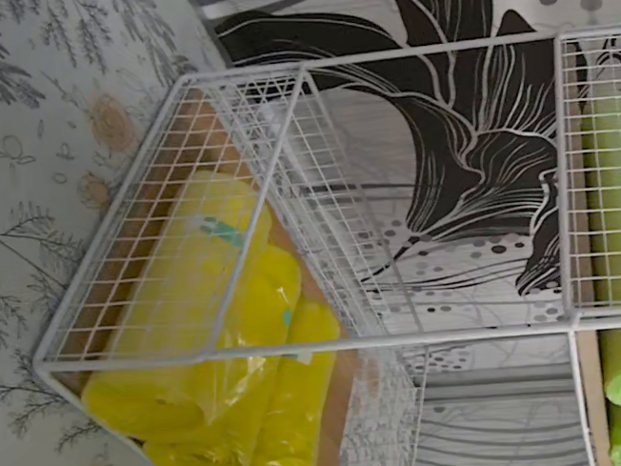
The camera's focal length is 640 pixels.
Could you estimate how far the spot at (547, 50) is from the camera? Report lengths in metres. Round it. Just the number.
0.48
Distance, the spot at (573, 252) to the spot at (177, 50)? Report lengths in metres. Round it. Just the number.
0.29
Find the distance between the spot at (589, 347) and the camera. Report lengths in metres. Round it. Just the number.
0.25
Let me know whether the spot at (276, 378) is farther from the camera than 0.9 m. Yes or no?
No.
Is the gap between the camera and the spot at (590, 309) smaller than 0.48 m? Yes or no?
Yes.
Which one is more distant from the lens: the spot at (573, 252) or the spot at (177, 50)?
spot at (177, 50)
